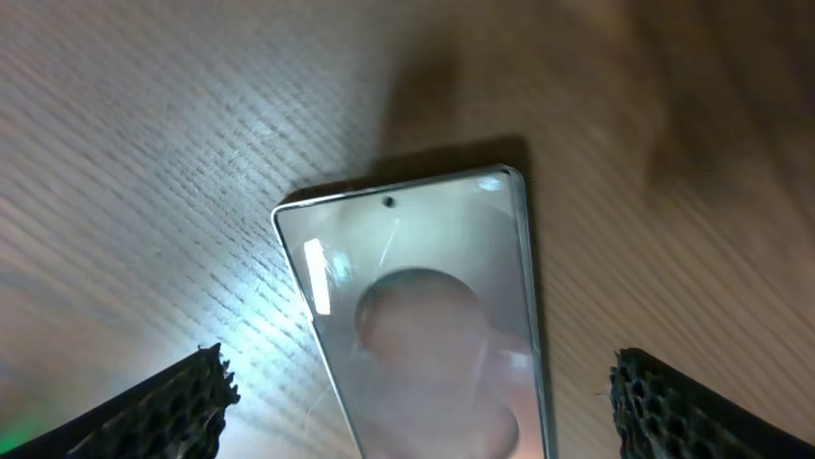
Q1. How much should the end effector move right or left, up or down, and forward or back to get to the phone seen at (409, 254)?
A1. 0 mm to the right, then 6 mm up, then 46 mm forward.

